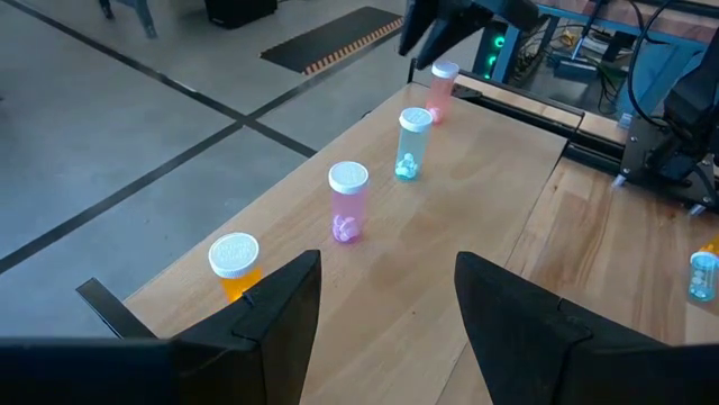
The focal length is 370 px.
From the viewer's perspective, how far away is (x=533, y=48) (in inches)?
95.50

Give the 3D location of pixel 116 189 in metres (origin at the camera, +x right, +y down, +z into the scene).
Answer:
(-1.138, -0.075, 1.671)

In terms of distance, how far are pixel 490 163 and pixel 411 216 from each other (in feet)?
0.370

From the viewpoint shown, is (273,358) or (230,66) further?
(230,66)

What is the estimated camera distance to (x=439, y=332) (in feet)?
0.764

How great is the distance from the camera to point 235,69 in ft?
8.327

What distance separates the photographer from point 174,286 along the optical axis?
246 millimetres

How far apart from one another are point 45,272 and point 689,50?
2413 mm

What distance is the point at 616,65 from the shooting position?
2.097 metres

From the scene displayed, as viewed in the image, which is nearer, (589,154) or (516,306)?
(516,306)

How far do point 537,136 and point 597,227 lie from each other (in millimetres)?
208

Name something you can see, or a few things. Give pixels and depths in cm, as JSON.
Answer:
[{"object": "orange bottle", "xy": [234, 264], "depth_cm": 18.9}]

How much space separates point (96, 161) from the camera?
180.1cm

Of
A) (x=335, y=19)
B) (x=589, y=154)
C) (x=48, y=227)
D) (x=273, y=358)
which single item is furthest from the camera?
(x=335, y=19)

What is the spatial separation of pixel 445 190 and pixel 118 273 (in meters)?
1.458

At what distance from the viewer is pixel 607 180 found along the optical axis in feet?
1.905

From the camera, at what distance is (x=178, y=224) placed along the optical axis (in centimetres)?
154.0

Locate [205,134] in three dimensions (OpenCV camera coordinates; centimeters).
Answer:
(-86.4, -39.3, 199.9)
